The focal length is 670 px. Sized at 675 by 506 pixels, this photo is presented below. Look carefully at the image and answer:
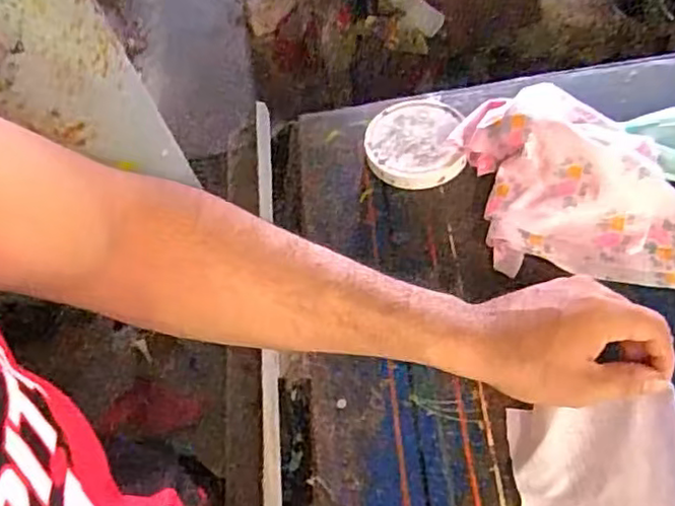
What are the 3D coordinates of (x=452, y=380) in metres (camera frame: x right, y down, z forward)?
(0.082, 0.092, 0.475)

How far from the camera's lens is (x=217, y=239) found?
395 mm

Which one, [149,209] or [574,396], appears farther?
[574,396]

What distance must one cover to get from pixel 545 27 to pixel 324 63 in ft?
2.33

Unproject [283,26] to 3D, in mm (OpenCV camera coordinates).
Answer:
(-170, -720, 2133)

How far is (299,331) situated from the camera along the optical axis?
0.42 m

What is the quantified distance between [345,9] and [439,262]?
1572 millimetres

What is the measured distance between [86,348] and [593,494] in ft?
1.12

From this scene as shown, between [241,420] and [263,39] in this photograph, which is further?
[263,39]

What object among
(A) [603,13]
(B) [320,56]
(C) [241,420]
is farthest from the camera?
(B) [320,56]

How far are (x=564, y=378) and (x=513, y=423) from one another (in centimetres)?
6.5

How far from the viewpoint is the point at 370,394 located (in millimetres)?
487

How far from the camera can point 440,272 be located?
1.726 feet

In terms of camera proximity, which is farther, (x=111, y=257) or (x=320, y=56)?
(x=320, y=56)

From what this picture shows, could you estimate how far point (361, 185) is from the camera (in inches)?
23.25

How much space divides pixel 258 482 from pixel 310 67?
1.94 m

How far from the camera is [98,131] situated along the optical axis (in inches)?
19.26

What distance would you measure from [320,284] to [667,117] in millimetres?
354

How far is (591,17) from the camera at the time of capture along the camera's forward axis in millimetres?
1987

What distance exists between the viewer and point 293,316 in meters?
0.42

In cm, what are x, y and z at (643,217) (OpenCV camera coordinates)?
(24.4, -2.8, 51.8)

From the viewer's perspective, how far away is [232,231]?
0.40 meters

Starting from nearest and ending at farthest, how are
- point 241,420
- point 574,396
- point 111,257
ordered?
point 111,257, point 574,396, point 241,420
